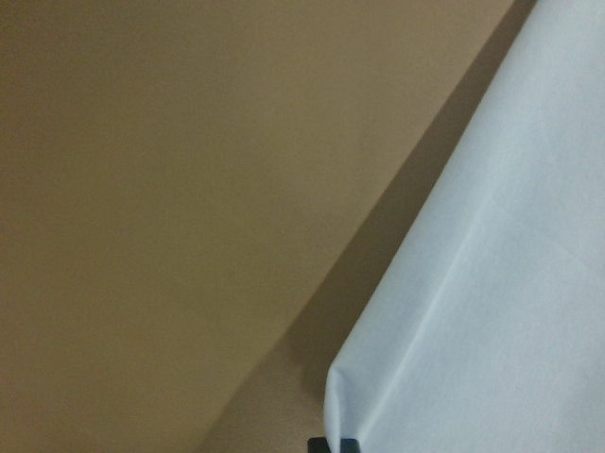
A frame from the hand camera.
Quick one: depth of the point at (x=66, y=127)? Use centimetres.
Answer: Roughly 18.0 cm
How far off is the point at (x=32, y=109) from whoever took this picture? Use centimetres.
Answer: Roughly 17.9 cm
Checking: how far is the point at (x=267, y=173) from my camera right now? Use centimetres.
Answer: Roughly 18.9 cm
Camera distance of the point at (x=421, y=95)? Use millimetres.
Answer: Roughly 196 mm
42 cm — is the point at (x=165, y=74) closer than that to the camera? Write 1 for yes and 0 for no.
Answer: 1
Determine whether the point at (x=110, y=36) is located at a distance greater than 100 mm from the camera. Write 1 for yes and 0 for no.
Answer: 1
